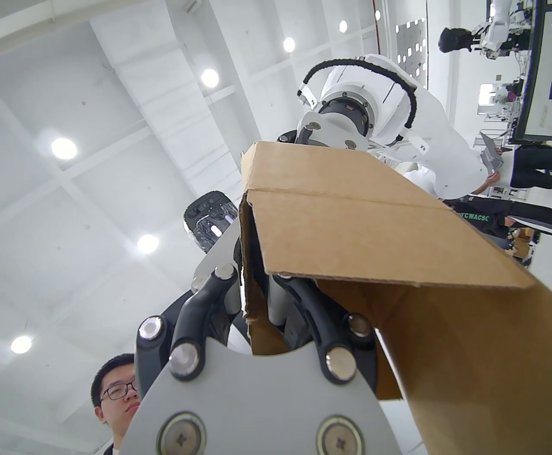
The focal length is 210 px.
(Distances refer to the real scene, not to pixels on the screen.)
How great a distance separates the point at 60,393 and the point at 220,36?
6430mm

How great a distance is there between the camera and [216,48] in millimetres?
3525

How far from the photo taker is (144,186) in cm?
303.5

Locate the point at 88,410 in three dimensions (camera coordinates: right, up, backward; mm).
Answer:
(-2994, -3259, -3259)

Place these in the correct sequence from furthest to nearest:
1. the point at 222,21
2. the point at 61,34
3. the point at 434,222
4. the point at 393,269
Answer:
the point at 222,21 → the point at 61,34 → the point at 434,222 → the point at 393,269

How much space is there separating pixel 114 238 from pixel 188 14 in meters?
3.971

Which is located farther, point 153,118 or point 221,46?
point 221,46

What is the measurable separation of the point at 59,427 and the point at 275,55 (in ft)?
25.916

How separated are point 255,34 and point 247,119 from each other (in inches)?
65.80

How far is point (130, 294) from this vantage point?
3.230 m

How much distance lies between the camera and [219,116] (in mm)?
3689

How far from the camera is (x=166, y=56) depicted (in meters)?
2.883

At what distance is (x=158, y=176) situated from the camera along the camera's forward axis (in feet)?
10.215

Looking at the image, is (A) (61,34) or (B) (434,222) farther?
(A) (61,34)

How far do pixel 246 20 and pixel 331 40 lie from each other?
209.6 centimetres

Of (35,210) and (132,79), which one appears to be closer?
(35,210)

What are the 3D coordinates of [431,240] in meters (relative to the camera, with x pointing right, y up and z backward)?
(0.067, -0.008, -0.078)

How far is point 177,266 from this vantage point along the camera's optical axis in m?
3.560

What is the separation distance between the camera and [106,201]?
110.58 inches

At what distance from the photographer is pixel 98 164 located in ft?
8.788

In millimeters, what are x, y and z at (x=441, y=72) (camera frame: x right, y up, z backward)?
(4474, 3734, -4656)

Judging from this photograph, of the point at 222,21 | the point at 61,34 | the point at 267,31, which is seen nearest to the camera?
the point at 61,34

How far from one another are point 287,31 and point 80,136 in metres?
4.256
